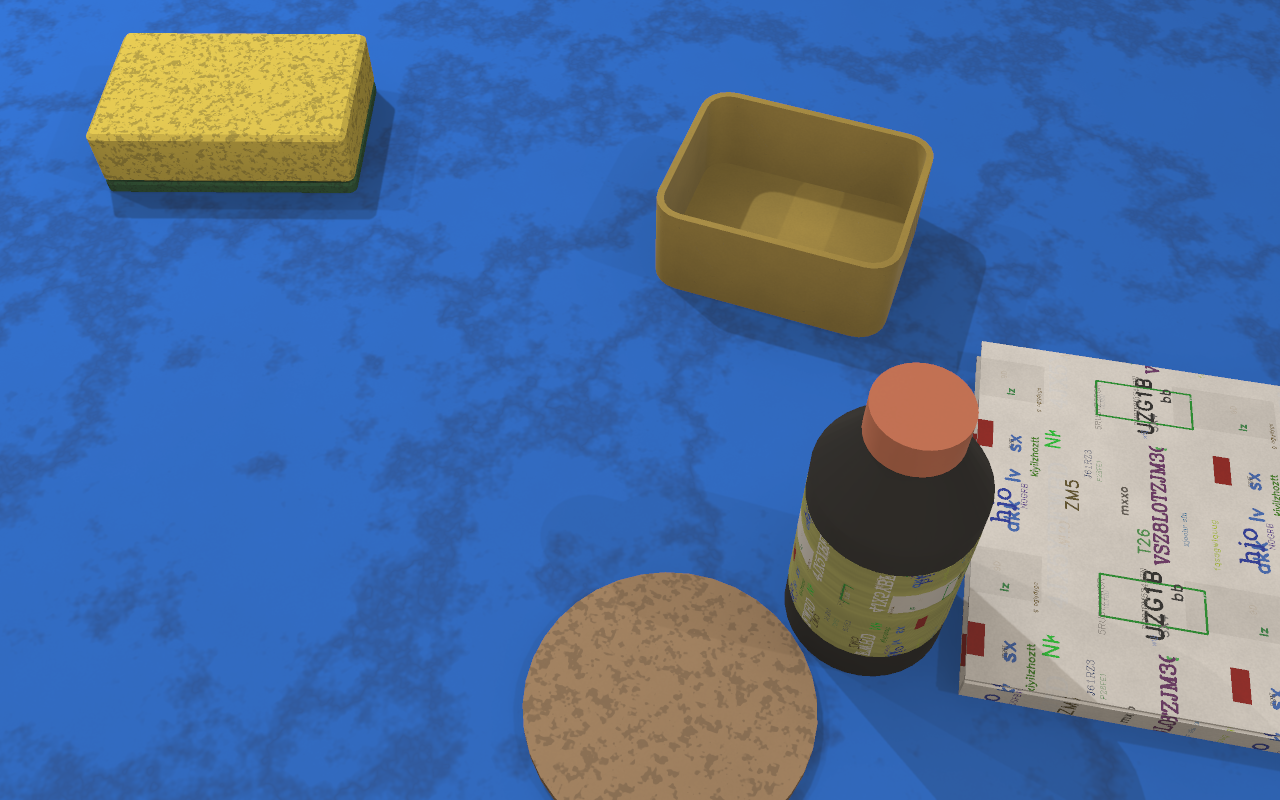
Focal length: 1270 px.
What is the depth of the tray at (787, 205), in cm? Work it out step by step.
True span ≈ 8.9 cm
Opposite edges: (759, 310), (813, 111)
Apparent span = √((813 − 759)² + (310 − 111)²) = 206 px
Depth = focal length × true span / apparent span = 1270 × 8.9 / 206 = 54.9 cm
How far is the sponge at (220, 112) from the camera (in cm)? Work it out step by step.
True span ≈ 11.6 cm
Opposite edges: (95, 112), (371, 113)
Apparent span = √((371 − 95)² + (113 − 112)²) = 276 px
Depth = focal length × true span / apparent span = 1270 × 11.6 / 276 = 53.4 cm
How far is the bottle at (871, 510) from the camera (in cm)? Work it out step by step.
True span ≈ 5.2 cm
Opposite edges: (806, 484), (973, 552)
Apparent span = √((973 − 806)² + (552 − 484)²) = 180 px
Depth = focal length × true span / apparent span = 1270 × 5.2 / 180 = 36.7 cm
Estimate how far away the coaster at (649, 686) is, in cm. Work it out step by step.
True span ≈ 9.5 cm
Opposite edges: (525, 686), (813, 686)
Apparent span = 813 − 525 = 288 px
Depth = focal length × true span / apparent span = 1270 × 9.5 / 288 = 41.9 cm
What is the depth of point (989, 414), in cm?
47.7
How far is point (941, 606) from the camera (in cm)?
39.7
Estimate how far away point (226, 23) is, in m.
0.63
